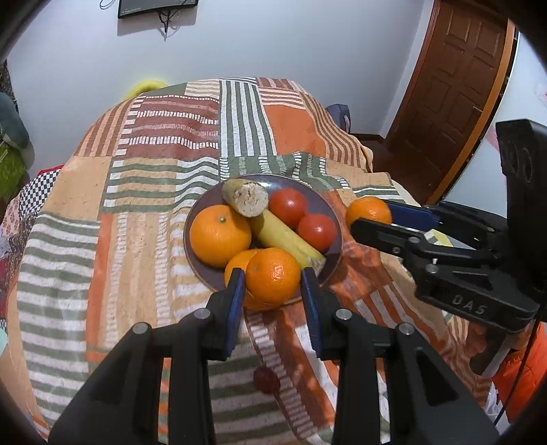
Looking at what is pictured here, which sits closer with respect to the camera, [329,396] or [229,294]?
[229,294]

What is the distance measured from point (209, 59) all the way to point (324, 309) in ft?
4.119

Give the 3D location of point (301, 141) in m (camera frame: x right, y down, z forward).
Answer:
(0.055, -0.164, 0.403)

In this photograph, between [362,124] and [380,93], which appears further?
[362,124]

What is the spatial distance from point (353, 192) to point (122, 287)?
0.372m

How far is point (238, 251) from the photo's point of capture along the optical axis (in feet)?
0.678

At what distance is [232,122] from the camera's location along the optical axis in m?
0.397

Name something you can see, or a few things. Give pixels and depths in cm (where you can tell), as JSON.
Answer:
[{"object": "small dark red fruit", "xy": [266, 380], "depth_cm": 14.7}, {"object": "wooden door", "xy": [456, 88]}, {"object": "dark purple plate", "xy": [208, 273], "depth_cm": 21.1}, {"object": "banana", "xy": [285, 239], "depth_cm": 21.7}, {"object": "small orange", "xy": [272, 276], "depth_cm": 14.8}, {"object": "bedcover", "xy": [153, 204], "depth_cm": 27.2}]

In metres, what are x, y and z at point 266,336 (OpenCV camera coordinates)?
(-0.006, 0.108, 0.180)

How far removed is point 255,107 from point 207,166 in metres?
0.222

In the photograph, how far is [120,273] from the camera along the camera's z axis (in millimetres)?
202

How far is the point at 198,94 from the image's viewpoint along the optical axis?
402 mm

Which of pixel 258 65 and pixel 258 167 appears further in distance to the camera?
pixel 258 65

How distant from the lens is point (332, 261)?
0.235m

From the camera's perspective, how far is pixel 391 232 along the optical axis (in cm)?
11.8

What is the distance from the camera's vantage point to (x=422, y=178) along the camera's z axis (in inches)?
65.18

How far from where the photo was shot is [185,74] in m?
0.868

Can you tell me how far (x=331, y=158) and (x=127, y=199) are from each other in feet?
1.291
